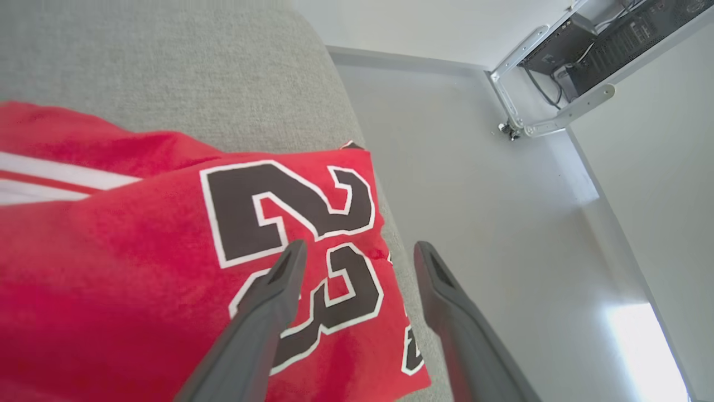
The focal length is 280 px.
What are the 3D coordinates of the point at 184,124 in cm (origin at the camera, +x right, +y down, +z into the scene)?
(-10.8, -6.0, 17.0)

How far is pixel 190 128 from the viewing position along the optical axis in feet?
0.558

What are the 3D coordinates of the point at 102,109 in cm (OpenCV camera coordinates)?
(-14.8, -6.4, 15.4)

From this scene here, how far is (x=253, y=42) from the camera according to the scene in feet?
0.753

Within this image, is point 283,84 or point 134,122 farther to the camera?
point 283,84

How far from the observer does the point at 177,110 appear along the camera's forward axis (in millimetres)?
172

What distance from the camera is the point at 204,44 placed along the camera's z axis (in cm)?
20.4

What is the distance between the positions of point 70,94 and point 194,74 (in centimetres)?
7.1

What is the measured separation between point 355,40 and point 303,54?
1.386 feet

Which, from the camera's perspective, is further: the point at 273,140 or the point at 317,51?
the point at 317,51

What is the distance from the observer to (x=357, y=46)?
2.007ft

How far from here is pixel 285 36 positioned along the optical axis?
25.7 centimetres

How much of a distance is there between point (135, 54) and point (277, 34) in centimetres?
12.1

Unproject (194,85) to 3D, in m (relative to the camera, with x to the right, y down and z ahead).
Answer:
(-0.111, -0.092, 0.185)

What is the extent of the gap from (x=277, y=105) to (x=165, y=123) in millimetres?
76

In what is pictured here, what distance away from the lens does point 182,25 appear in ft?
0.667

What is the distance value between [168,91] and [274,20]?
145 millimetres

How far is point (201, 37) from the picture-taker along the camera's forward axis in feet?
0.675

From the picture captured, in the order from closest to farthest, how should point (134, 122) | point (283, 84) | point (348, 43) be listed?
1. point (134, 122)
2. point (283, 84)
3. point (348, 43)

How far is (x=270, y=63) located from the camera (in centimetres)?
22.7

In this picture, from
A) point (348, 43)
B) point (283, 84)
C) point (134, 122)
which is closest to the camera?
point (134, 122)

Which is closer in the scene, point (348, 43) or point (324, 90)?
point (324, 90)

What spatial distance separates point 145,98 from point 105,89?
22 millimetres
